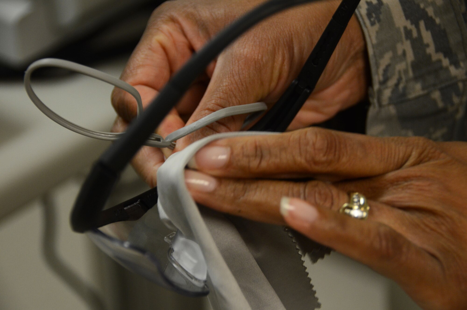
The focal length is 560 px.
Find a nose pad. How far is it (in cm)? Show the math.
Pixel: (187, 258)
Opposite edges: (171, 233), (204, 284)
Size in pixels = √((204 - 171)² + (284 - 233)²) = 61 px
Physical size ≈ 2.2 cm
Distance from the camera = focal length × physical size / size in pixels = 560 × 2.2 / 61 = 20.2 cm
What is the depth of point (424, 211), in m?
0.206
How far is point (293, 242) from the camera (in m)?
0.212
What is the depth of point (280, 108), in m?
0.239
